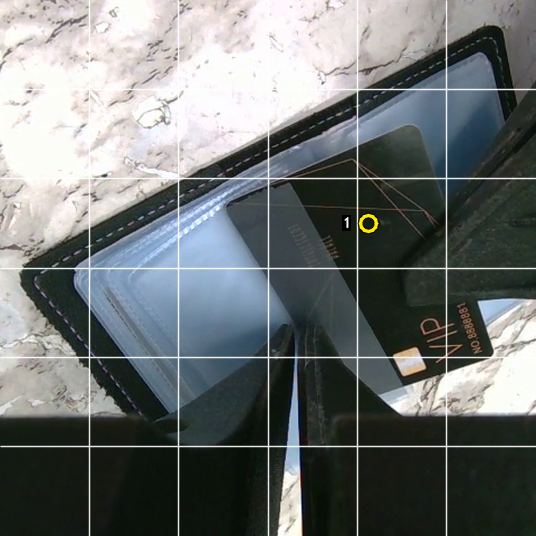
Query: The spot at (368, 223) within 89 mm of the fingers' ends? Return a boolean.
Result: true
